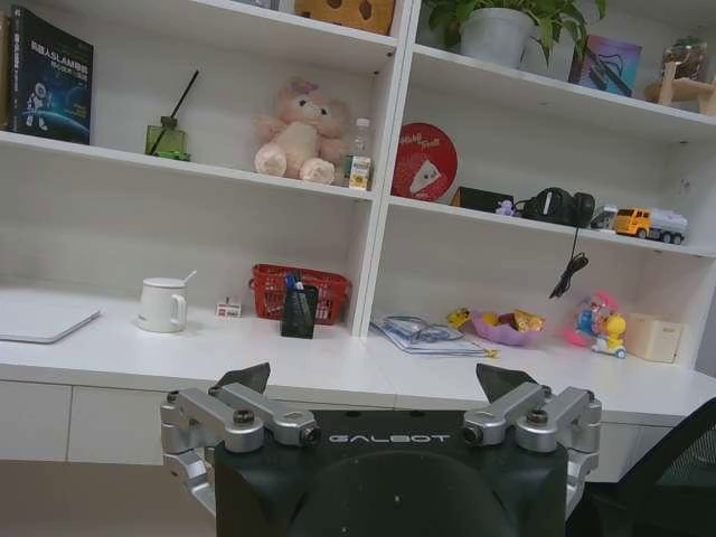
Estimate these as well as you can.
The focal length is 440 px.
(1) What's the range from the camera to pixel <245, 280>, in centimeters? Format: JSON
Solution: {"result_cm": 123.0}
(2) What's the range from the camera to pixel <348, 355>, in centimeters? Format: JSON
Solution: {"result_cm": 90.6}
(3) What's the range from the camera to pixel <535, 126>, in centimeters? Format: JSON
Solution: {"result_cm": 131.0}
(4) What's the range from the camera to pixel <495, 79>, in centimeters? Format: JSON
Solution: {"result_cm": 107.1}
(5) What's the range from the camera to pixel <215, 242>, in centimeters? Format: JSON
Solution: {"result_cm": 120.1}
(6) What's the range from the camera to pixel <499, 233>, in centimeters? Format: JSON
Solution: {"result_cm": 134.0}
